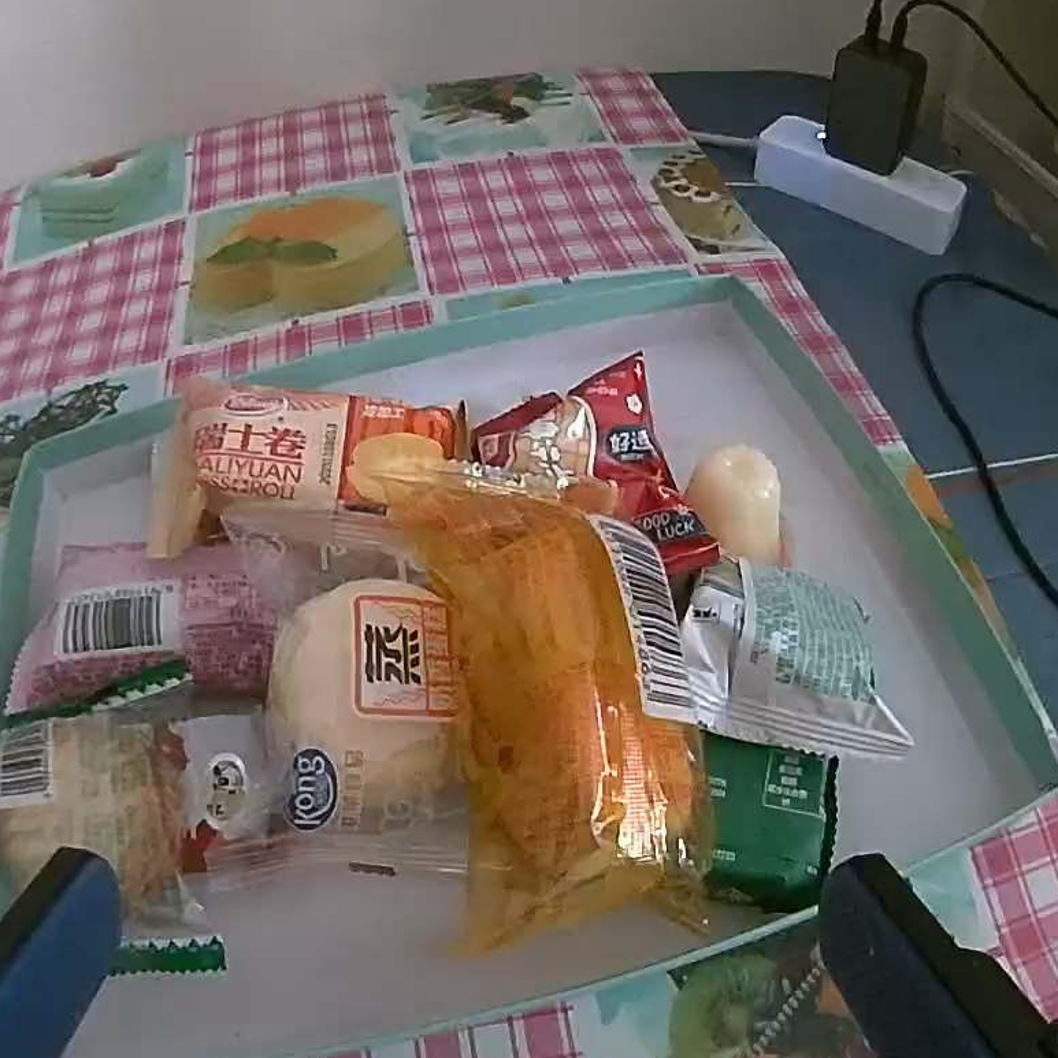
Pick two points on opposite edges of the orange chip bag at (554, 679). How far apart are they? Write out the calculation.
Actual size ~ 8.9 cm
Endpoints: (527, 497), (590, 916)
Size in pixels = sqrt((590 - 527)**2 + (916 - 497)**2) = 424 px
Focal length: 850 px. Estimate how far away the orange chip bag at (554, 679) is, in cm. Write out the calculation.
Distance from the camera = focal length * actual size / size in pixels = 850 * 8.9 / 424 = 17.8 cm
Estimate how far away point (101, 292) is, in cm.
39.3
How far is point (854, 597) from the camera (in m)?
0.228
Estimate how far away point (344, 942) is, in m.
0.210
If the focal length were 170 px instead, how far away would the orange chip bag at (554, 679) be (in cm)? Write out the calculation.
Distance from the camera = focal length * actual size / size in pixels = 170 * 8.9 / 424 = 3.6 cm
